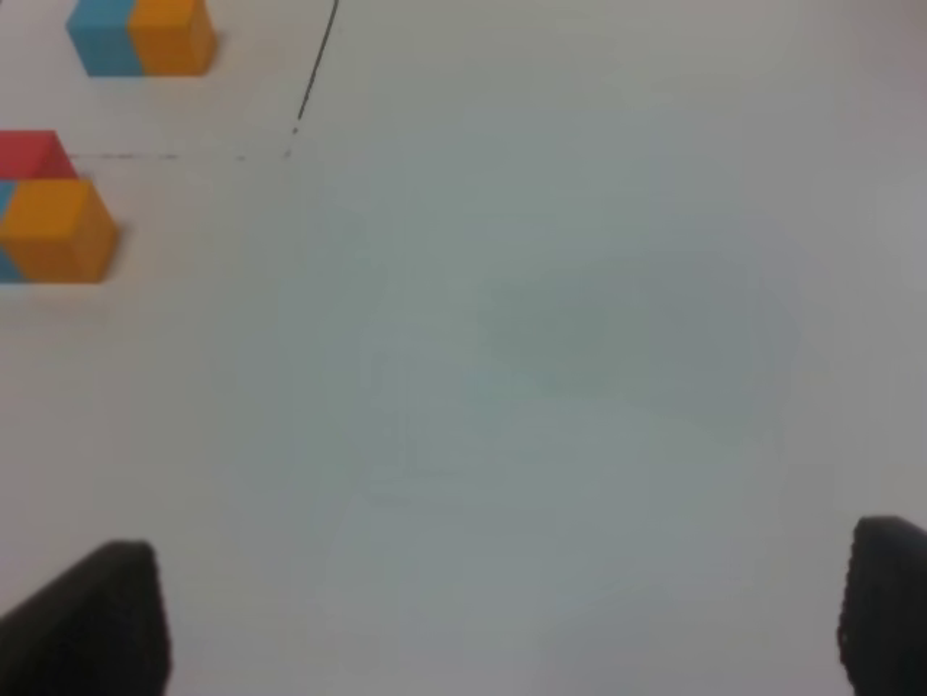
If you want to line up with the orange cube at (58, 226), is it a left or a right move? left
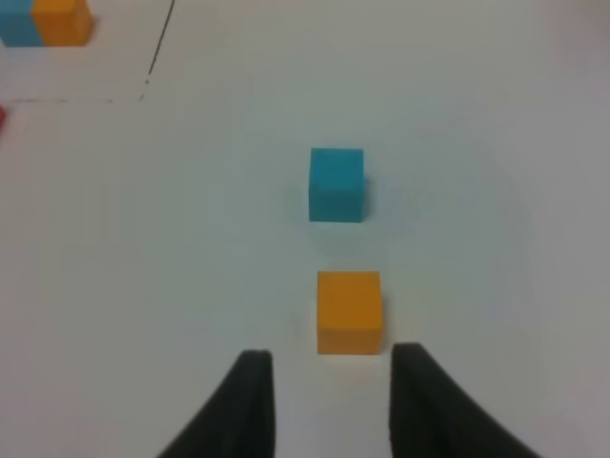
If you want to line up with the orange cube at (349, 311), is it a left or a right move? right
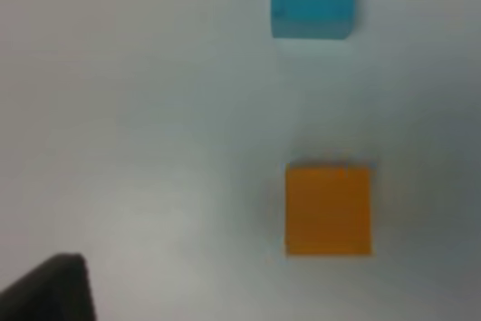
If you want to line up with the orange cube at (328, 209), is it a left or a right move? right
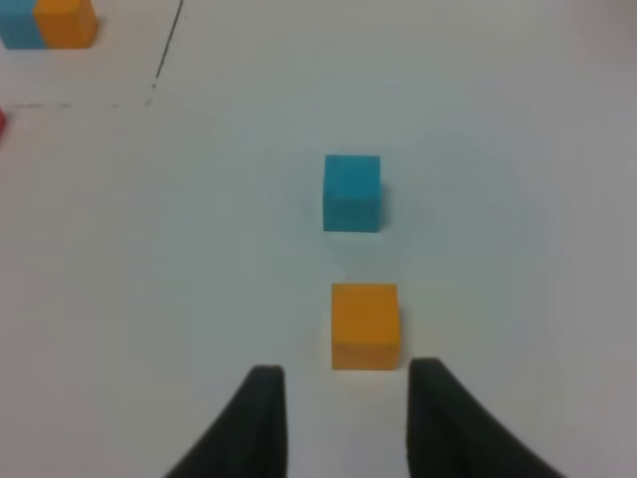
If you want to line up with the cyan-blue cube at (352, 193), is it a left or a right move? right
